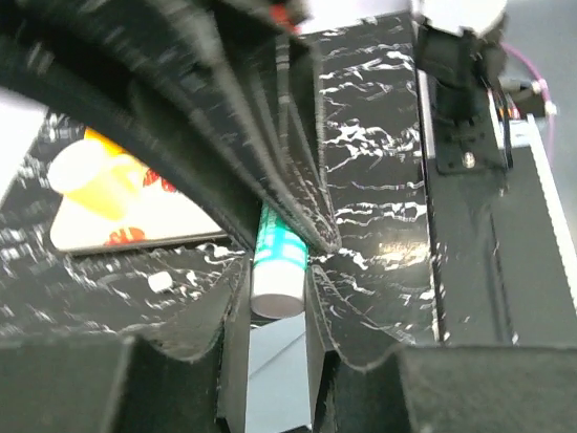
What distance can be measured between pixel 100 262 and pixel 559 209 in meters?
0.574

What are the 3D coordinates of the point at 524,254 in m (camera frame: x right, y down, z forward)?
(0.242, 0.039, 0.418)

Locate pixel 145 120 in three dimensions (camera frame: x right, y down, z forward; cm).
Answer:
(-4.4, -3.0, 12.7)

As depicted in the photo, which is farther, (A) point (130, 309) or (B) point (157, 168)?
(A) point (130, 309)

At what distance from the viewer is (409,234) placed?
18.42 inches

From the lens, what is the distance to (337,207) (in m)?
0.512

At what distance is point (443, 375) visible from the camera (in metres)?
0.032

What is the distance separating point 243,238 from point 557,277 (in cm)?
37.7

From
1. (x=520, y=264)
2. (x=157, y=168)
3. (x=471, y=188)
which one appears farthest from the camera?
(x=471, y=188)

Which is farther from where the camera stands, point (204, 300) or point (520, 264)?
point (520, 264)

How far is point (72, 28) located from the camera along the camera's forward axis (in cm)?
10.9

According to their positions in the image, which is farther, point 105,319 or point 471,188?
point 105,319

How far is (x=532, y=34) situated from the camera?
1.883 feet

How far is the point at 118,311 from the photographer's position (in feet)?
1.699

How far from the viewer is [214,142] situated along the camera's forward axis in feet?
0.413

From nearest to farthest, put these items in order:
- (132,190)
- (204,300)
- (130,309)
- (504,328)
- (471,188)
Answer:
(204,300)
(504,328)
(471,188)
(130,309)
(132,190)

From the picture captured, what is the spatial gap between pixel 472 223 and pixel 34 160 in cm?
73.4

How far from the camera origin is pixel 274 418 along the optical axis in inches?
15.80

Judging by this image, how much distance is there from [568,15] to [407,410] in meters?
0.729

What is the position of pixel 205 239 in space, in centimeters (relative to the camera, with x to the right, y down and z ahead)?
(-11.0, 3.0, 53.8)

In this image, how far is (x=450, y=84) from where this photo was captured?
439mm

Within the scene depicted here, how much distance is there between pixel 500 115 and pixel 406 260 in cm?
22.4

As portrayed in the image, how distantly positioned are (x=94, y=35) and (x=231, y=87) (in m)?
0.036
